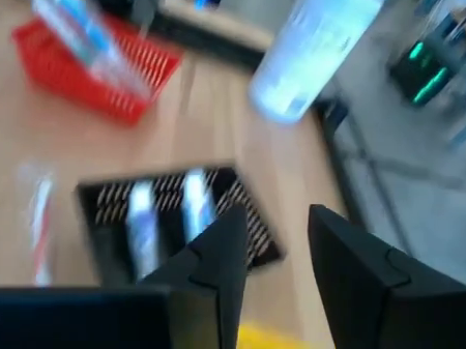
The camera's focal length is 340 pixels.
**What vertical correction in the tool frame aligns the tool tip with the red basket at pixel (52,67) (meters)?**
0.025 m up

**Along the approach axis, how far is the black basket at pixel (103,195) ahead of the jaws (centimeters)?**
15.2 cm

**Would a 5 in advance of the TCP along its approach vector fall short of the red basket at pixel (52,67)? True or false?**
true

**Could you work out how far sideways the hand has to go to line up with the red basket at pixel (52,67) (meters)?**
0.215 m to the left

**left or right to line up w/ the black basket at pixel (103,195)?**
left

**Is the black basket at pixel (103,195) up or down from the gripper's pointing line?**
down

